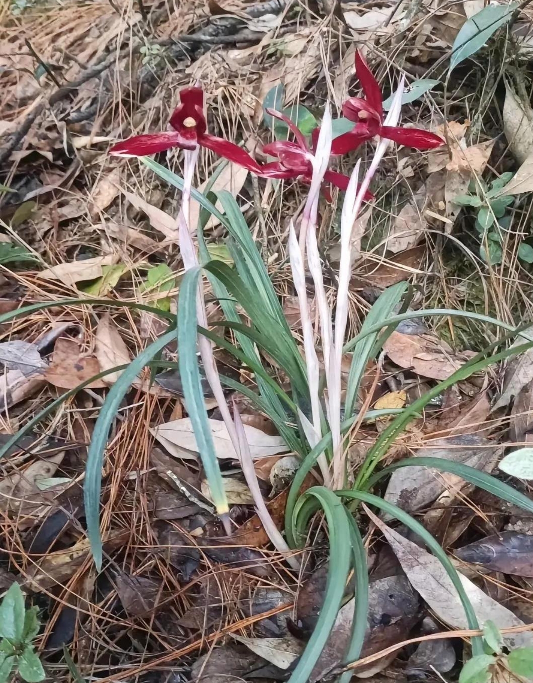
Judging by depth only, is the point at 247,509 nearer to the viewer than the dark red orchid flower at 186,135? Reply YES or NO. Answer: NO
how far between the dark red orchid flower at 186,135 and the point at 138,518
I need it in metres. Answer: 0.254
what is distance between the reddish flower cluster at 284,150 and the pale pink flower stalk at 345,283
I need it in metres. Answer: 0.083
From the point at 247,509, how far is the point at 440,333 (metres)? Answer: 0.223
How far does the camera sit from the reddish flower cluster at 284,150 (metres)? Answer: 0.339
